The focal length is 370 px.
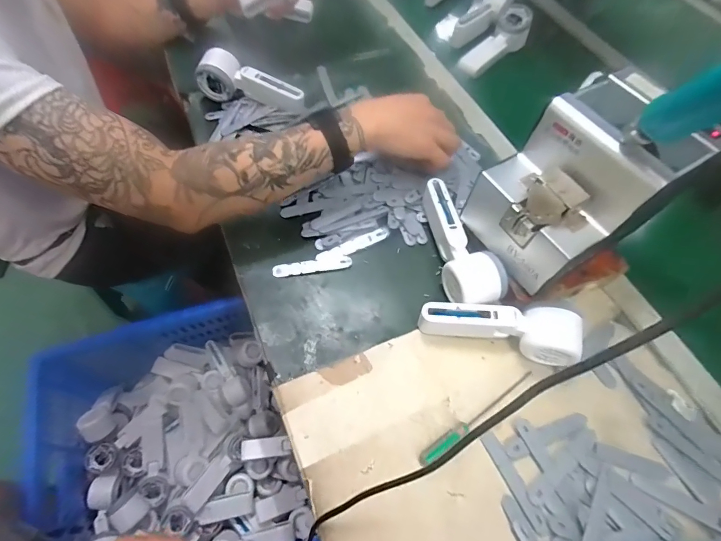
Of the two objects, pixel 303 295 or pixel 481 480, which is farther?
pixel 303 295

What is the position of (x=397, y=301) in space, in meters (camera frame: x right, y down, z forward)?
(0.043, 0.036, 0.440)

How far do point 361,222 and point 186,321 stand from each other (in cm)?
45.0

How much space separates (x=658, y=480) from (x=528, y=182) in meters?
0.31

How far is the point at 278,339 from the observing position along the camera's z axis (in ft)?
1.35

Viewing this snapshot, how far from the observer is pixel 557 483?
34.8cm

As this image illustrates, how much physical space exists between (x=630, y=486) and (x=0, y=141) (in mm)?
647

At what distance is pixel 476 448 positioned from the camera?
1.197 ft

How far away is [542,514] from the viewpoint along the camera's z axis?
1.109ft

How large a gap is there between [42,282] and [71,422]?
1.855 feet

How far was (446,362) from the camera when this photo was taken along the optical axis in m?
0.41

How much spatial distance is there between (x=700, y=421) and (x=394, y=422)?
31.1 cm

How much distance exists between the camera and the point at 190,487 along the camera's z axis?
706mm

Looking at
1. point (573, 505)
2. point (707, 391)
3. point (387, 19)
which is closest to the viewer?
point (573, 505)

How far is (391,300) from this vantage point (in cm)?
44.0

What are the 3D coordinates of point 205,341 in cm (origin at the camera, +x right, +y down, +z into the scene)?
(-35.1, 16.0, 84.8)

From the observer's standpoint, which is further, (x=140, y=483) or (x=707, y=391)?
(x=140, y=483)

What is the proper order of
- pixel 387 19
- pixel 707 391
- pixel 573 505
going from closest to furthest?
pixel 573 505 → pixel 707 391 → pixel 387 19

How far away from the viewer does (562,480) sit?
349mm

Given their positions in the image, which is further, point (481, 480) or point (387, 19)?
point (387, 19)

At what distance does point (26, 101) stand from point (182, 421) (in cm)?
66.2

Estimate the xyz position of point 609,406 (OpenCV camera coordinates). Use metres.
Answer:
(0.257, 0.140, 0.387)

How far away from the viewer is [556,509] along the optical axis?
337mm
